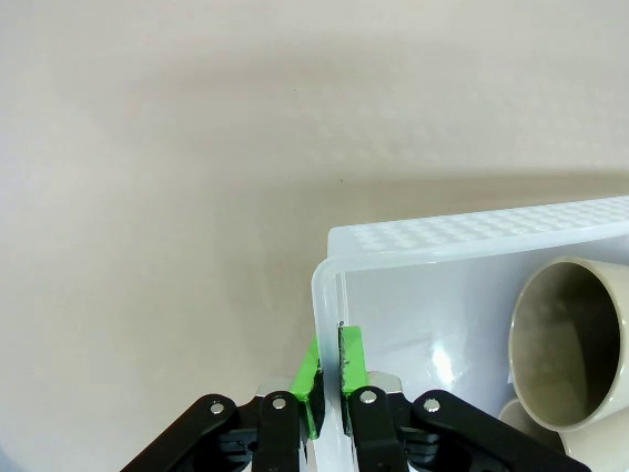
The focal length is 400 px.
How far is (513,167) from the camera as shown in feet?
0.659

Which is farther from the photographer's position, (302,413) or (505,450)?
(302,413)

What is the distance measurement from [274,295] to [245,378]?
0.065 m

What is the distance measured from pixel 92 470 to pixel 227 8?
402 mm

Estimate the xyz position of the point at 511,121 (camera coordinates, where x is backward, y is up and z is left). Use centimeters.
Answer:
(-19.3, 6.1, -10.7)

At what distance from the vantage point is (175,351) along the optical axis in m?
0.246

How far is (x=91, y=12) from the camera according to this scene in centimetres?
18.3

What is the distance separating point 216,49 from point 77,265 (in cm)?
16.2

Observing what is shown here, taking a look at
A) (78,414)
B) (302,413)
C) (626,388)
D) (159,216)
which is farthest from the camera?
(78,414)

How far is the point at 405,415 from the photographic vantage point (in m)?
0.094

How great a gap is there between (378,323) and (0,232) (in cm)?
26.8

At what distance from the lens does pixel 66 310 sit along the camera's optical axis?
242mm

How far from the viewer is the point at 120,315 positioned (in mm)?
240

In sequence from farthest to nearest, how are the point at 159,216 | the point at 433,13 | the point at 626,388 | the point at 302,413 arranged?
the point at 159,216 > the point at 433,13 > the point at 626,388 > the point at 302,413

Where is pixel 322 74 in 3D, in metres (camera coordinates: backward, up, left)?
(-0.192, 0.081, -0.004)

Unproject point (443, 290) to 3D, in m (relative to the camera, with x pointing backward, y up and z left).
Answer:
(-0.218, -0.031, -0.072)

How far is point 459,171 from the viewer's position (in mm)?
203

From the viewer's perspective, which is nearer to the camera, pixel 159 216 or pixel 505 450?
pixel 505 450

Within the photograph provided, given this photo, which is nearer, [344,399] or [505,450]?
[505,450]

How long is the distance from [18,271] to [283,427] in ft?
0.838

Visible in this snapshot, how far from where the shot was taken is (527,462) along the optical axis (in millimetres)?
70

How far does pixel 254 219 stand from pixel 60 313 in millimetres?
165

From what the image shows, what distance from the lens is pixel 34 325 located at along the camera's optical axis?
24.9cm
